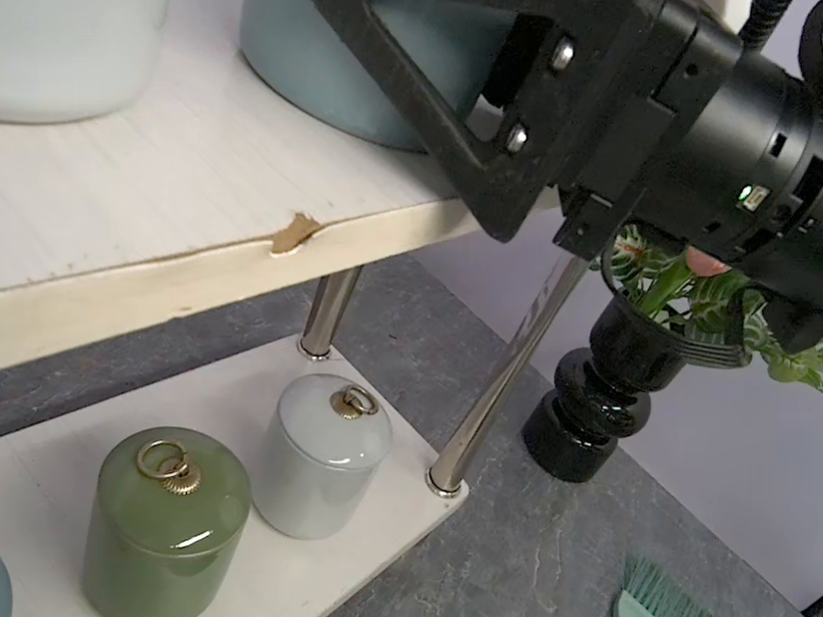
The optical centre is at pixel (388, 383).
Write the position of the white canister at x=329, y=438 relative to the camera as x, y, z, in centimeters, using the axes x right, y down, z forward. -4.2, 3.1, 39.6
